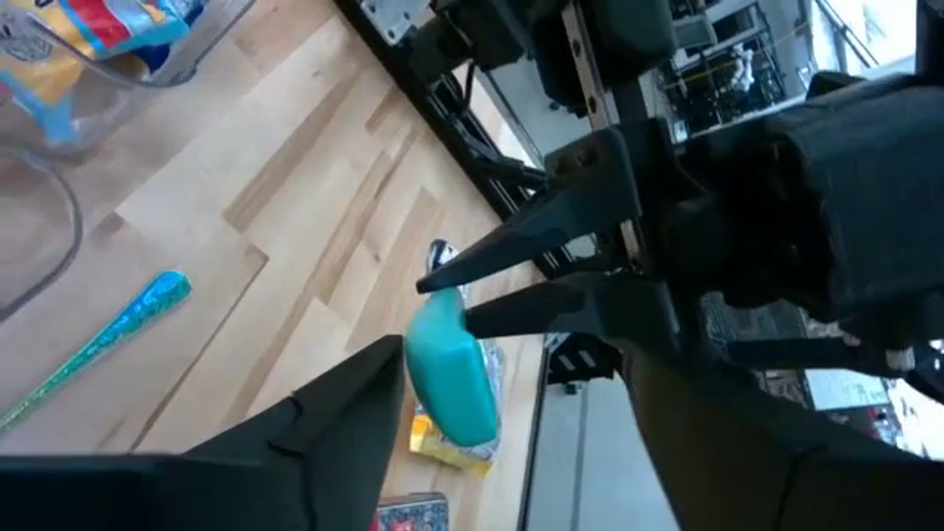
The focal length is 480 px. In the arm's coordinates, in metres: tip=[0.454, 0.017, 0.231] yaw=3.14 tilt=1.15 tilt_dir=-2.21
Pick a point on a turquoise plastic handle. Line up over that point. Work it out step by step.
Turquoise plastic handle: at (450, 382)
Going straight down, the gripper lands at: (114, 441)
Offset right in the image: about -0.007 m (measured in the arm's xy plane; from this camera angle, the point appears right of the landing spot)
Offset up in the image: about -0.006 m (measured in the arm's xy plane; from this camera angle, the point appears above the landing spot)
Image right, in the arm's axes = (cos(yaw), sin(yaw)) = (cos(3.14), sin(3.14)) = (-1.000, 0.002)
Image up, in the arm's axes = (-sin(yaw), cos(yaw)) = (-0.002, -1.000)
Move = offset right * image right + offset up * image up = -0.007 * (-1.000, 0.002) + (-0.006) * (-0.002, -1.000) = (0.007, 0.006) m
New position = tip + move = (0.454, 0.017) + (0.007, 0.006) = (0.461, 0.023) m
Distance to move = sqrt(0.007^2 + 0.006^2) = 0.009 m
Lined up before moving (within 0.02 m)? 0.009 < 0.02, so yes
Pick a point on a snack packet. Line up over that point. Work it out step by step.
Snack packet: at (474, 459)
Going straight down, the gripper lands at: (114, 441)
Offset right in the image: about 0.277 m
Offset up in the image: about 0.013 m (measured in the arm's xy plane; from this camera angle, the point appears below the landing spot)
Image right, in the arm's axes = (cos(yaw), sin(yaw)) = (cos(3.14), sin(3.14)) = (-1.000, 0.002)
Image up, in the arm's axes = (-sin(yaw), cos(yaw)) = (-0.002, -1.000)
Move = offset right * image right + offset up * image up = 0.277 * (-1.000, 0.002) + 0.013 * (-0.002, -1.000) = (-0.277, -0.012) m
New position = tip + move = (0.454, 0.017) + (-0.277, -0.012) = (0.177, 0.005) m
Distance to move = sqrt((-0.277)^2 + (-0.012)^2) = 0.277 m
Lined up before moving (within 0.02 m)? 0.277 >= 0.02, so no
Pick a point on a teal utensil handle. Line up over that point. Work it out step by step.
Teal utensil handle: at (168, 288)
Going straight down, the gripper lands at: (114, 441)
Offset right in the image: about 0.001 m
Offset up in the image: about 0.085 m
Image right, in the arm's axes = (cos(yaw), sin(yaw)) = (cos(3.14), sin(3.14)) = (-1.000, 0.002)
Image up, in the arm's axes = (-sin(yaw), cos(yaw)) = (-0.002, -1.000)
Move = offset right * image right + offset up * image up = 0.001 * (-1.000, 0.002) + 0.085 * (-0.002, -1.000) = (-0.001, -0.085) m
New position = tip + move = (0.454, 0.017) + (-0.001, -0.085) = (0.453, -0.068) m
Distance to move = sqrt((-0.001)^2 + (-0.085)^2) = 0.085 m
Lined up before moving (within 0.02 m)? 0.085 >= 0.02, so no
